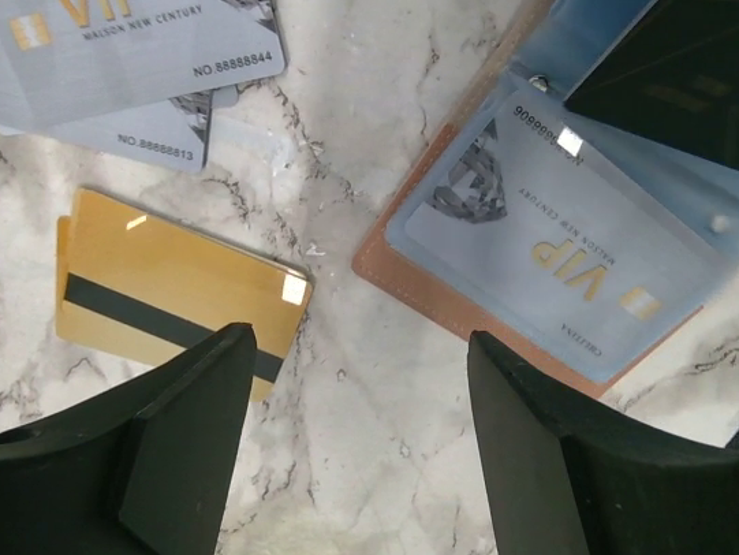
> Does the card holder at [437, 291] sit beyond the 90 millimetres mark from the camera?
Yes.
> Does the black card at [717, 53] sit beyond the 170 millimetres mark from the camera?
No.
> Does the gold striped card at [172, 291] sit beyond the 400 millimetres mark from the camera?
No.
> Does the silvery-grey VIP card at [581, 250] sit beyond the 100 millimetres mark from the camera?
Yes.
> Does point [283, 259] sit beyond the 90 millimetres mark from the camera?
Yes.
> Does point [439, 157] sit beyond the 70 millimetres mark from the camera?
Yes.
